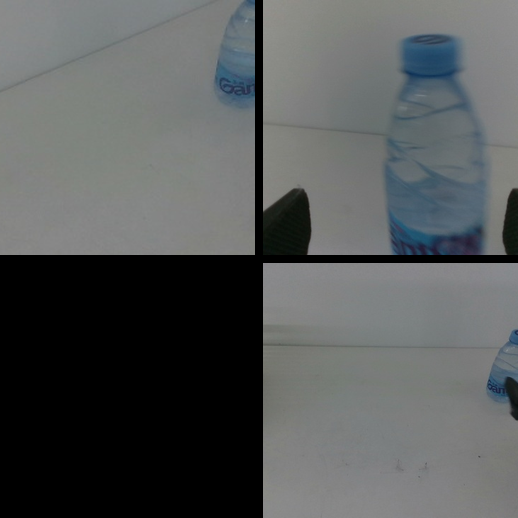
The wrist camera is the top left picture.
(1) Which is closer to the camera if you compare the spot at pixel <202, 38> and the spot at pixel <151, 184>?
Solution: the spot at pixel <151, 184>
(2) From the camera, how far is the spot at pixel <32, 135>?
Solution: 0.681 m
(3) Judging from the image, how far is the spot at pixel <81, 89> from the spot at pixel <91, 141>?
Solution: 0.092 m
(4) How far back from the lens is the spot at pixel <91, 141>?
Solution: 0.672 m
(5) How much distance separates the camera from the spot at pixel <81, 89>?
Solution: 0.732 m
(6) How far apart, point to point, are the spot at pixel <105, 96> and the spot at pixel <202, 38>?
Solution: 0.174 m
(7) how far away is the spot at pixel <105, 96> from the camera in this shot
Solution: 0.723 m
